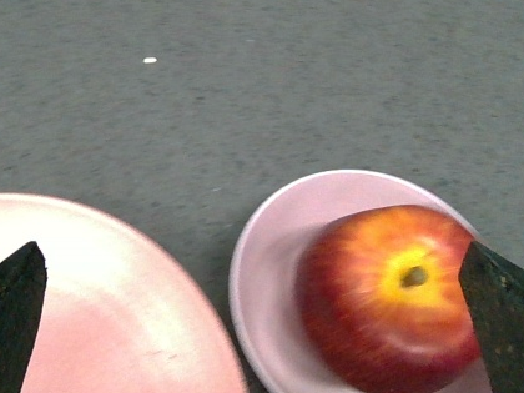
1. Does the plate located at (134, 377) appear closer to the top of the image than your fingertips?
No.
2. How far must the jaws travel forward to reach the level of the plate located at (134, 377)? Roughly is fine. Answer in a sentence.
Projected onto the approach axis, the distance from the fingertips to the plate located at (134, 377) comes to 6 cm.
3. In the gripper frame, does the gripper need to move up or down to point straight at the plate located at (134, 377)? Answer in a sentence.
In the end effector's frame, the vertical direction toward the plate located at (134, 377) is down.
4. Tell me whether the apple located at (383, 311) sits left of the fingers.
No
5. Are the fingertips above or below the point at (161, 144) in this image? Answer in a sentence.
The fingertips appear below the point at (161, 144) in the image.
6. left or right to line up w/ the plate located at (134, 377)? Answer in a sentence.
Horizontally, the plate located at (134, 377) is offset from the gripper to the left.
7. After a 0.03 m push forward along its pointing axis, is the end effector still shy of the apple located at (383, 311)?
Yes
